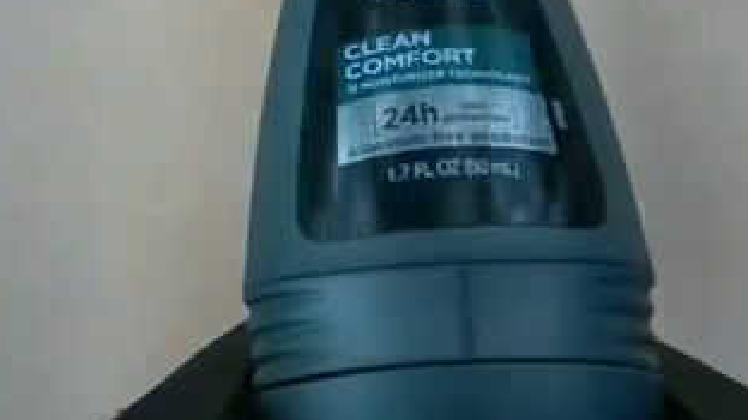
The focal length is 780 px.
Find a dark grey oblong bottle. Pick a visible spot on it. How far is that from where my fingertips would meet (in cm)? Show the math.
Where the fingertips would meet: at (435, 355), depth ≈ 11.0 cm
Dark grey oblong bottle: at (449, 282), depth ≈ 7.4 cm
Ahead = object depth − fingertip depth = 7.4 − 11.0 = -3.6 cm
Right of the fingertips ≈ -0.2 cm
Down from the fingertips ≈ -1.3 cm
Distance = √(ahead² + right² + down²) = √((-3.6)² + (-0.2)² + (-1.3)²) = 3.8 cm
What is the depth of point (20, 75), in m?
0.15
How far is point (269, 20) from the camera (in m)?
0.15
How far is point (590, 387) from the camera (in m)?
0.07
